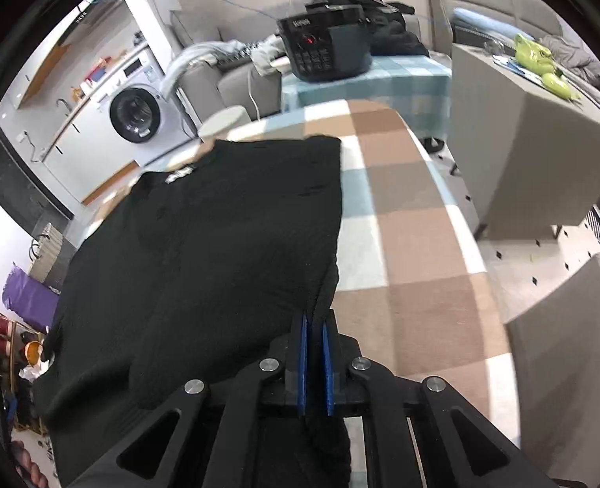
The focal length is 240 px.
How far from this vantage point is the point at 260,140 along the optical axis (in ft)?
0.96

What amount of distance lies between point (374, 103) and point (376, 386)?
1.183ft

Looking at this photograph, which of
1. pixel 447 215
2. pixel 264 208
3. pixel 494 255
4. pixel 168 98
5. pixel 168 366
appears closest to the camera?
pixel 168 366

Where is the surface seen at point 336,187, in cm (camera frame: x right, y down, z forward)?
(3.1, -5.0, 20.6)

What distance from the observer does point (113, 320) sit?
201mm

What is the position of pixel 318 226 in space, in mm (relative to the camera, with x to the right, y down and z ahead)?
(14, -13, 182)

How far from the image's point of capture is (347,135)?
0.883 ft

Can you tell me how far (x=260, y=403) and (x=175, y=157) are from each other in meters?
0.45

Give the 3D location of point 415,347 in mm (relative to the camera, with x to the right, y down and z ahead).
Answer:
(71, 64, 127)

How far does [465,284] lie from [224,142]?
33.9 cm

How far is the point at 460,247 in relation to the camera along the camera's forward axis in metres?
0.15

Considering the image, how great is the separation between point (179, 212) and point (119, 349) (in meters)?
0.17

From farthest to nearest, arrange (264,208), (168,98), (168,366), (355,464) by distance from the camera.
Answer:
1. (168,98)
2. (264,208)
3. (168,366)
4. (355,464)

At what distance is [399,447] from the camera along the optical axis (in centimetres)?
3.6

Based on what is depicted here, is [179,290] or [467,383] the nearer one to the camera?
[467,383]

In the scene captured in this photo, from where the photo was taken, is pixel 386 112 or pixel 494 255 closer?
pixel 386 112

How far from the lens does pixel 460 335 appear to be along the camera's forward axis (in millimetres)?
120

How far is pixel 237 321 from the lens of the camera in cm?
14.4

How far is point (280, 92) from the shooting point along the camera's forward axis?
3.794 ft

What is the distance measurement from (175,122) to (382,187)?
176.2 cm

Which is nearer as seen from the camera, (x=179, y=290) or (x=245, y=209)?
(x=179, y=290)

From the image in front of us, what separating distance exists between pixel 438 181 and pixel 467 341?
0.14 metres

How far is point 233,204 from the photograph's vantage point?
0.23m
